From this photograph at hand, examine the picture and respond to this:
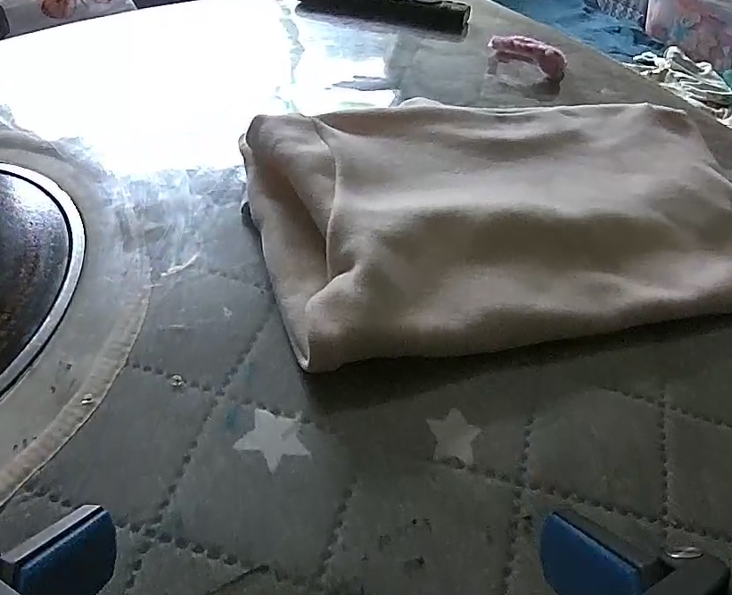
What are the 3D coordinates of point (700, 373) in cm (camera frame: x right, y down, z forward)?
(14.2, 3.0, 25.6)

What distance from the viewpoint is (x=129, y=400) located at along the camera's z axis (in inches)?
8.58

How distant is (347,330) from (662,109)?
0.277 meters

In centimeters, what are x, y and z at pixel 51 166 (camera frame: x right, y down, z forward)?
(-17.5, -7.6, 33.9)

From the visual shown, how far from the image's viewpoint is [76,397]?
0.704ft

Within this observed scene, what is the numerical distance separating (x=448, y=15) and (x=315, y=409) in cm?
47.8

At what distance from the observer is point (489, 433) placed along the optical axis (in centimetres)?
22.2

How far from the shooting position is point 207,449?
0.206m

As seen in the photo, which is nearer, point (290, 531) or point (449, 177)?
point (290, 531)

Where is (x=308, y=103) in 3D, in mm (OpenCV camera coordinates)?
(-35, -124, 414)

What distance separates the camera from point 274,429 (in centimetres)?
21.5

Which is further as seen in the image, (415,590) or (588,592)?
(415,590)

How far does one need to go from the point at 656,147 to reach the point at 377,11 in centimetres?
34.2

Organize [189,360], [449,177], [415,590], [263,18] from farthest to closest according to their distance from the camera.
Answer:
[263,18], [449,177], [189,360], [415,590]

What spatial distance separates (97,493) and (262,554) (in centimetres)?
5.6

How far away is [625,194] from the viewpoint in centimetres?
31.3

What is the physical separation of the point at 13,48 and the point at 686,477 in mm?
580

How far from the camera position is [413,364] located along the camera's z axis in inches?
9.62

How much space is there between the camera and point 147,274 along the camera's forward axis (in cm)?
26.9

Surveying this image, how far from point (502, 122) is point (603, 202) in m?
0.083

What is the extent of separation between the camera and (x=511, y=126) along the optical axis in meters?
0.353

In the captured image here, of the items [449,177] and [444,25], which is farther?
[444,25]

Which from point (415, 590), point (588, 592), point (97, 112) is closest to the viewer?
point (588, 592)
